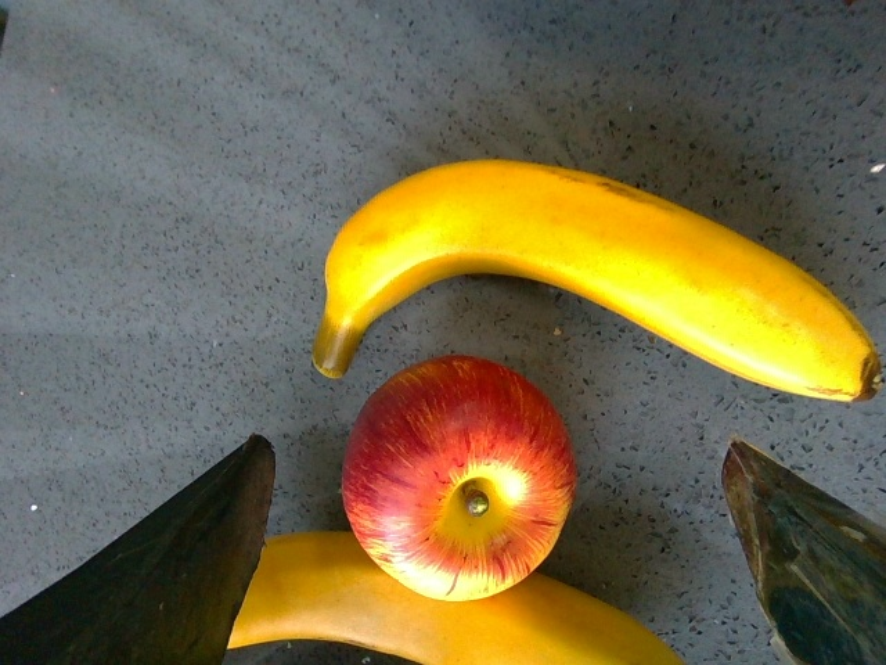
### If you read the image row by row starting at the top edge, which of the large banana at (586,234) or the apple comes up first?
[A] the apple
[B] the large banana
[B] the large banana

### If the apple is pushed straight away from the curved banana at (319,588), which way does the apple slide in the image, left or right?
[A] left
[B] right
[B] right

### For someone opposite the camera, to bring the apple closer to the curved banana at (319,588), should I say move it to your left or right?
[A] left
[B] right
[B] right

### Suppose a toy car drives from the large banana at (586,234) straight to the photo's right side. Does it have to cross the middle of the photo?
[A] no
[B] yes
[A] no

